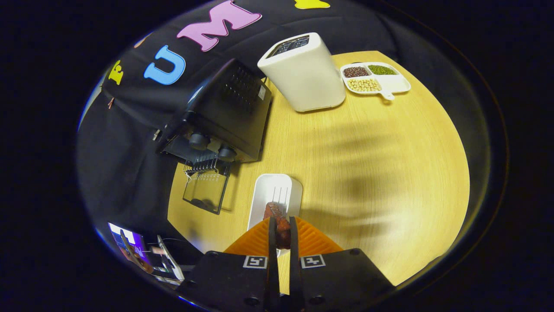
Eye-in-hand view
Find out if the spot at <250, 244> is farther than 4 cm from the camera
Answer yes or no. Yes
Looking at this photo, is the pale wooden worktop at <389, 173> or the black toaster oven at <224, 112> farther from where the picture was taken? The black toaster oven, I'd say.
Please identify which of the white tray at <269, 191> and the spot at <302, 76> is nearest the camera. The spot at <302, 76> is nearer the lens.
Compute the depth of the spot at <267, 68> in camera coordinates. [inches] Estimated at 7.6 in.
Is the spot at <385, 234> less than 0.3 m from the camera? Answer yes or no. Yes
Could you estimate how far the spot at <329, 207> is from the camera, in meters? Somewhere near 0.207 m.
